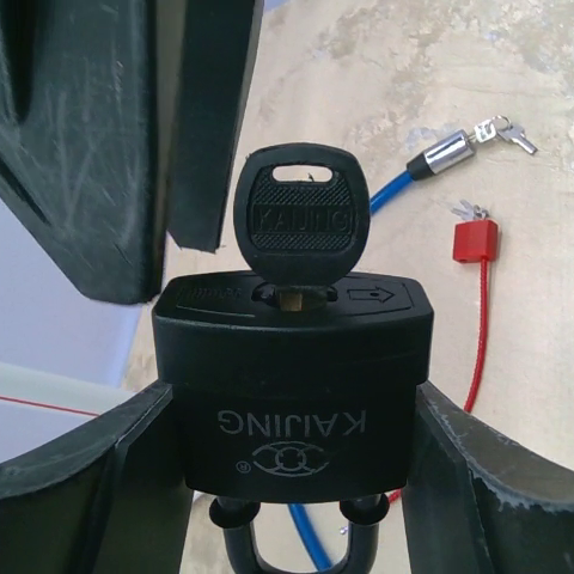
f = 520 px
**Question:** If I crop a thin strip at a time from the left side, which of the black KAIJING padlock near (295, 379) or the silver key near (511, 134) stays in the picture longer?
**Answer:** The silver key.

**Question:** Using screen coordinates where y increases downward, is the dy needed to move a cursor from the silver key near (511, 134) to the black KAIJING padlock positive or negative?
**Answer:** Positive.

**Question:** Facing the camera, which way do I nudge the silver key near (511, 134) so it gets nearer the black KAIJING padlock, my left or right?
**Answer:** Right.

